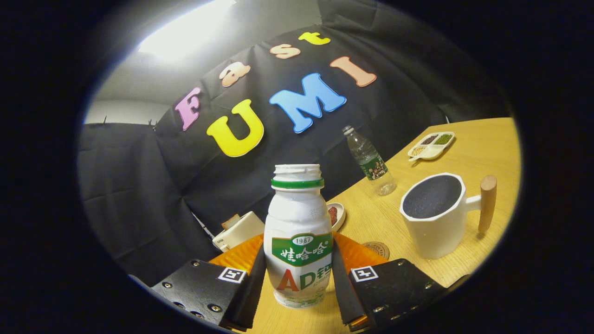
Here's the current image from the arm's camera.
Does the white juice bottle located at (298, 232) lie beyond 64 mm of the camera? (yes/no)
Yes

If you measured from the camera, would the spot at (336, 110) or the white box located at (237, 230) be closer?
The white box located at (237, 230)

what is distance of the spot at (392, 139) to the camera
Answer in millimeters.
699 mm

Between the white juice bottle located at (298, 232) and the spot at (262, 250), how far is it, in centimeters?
4.2 cm

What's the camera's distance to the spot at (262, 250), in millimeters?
108 mm

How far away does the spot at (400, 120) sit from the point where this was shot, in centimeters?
67.7 cm

